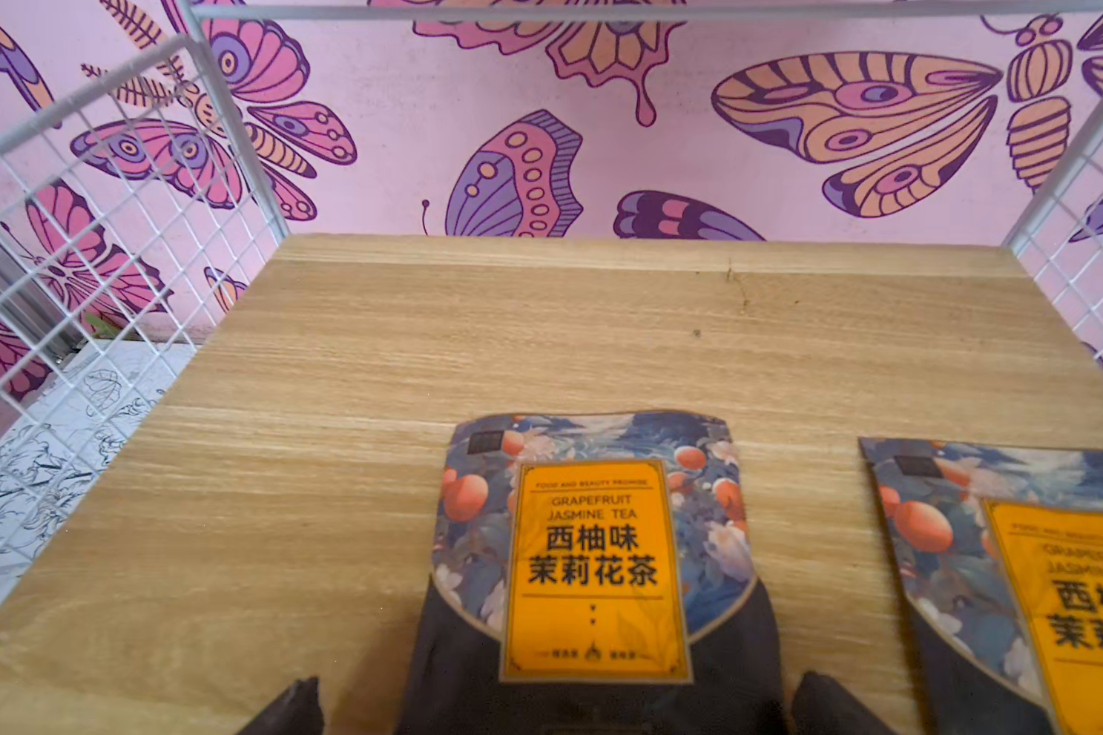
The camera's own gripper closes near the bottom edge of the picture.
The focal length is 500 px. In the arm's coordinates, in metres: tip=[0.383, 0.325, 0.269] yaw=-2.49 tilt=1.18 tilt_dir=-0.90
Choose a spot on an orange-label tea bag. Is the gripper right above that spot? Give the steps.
Orange-label tea bag: pixel (593, 565)
Spot straight below the gripper: (560, 710)
Gap right in the picture ~ 0.008 m
Gap up in the picture ~ 0.027 m
Picture right, in the arm's axes = (cos(yaw), sin(yaw)) = (cos(-2.49), sin(-2.49)) = (-0.795, -0.606)
Picture up, in the arm's axes = (-sin(yaw), cos(yaw)) = (0.606, -0.795)
Move = gap right * picture right + gap up * picture up = 0.008 * (-0.795, -0.606) + 0.027 * (0.606, -0.795) = (0.010, -0.026) m
New position = tip + move = (0.383, 0.325) + (0.010, -0.026) = (0.393, 0.299) m
Length of the move = sqrt(0.010**2 + (-0.026)**2) = 0.028 m
Lined up (within 0.02 m)? 0.028 >= 0.02, so no
